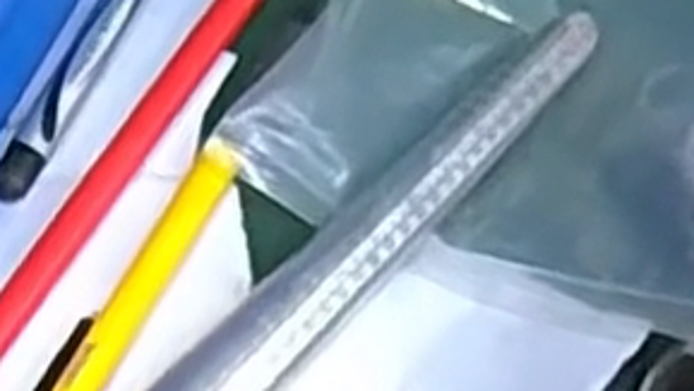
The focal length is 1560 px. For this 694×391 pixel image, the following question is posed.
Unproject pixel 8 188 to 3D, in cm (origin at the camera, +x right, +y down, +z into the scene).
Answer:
(-7.1, -0.2, 32.5)

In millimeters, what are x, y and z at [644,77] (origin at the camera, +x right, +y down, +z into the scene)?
(65, -26, 355)

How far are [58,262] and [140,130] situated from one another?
3.5 centimetres

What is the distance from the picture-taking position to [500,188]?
0.340m

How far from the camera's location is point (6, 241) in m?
0.329

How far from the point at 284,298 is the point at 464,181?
49 mm

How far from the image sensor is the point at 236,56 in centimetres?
35.4

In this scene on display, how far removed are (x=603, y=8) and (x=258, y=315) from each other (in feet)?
0.382

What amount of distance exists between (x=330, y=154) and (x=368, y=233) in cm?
2.6

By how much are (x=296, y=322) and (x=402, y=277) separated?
35 mm

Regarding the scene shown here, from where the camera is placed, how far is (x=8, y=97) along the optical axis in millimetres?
336

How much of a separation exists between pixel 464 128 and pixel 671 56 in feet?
0.182

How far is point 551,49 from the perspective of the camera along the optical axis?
1.147 feet

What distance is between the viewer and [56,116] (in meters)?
0.332

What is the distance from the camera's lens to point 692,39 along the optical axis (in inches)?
14.33

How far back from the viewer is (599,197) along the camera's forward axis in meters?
0.335

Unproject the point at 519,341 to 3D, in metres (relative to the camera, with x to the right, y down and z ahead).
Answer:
(0.035, 0.030, 0.323)

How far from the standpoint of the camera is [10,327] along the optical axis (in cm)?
31.3
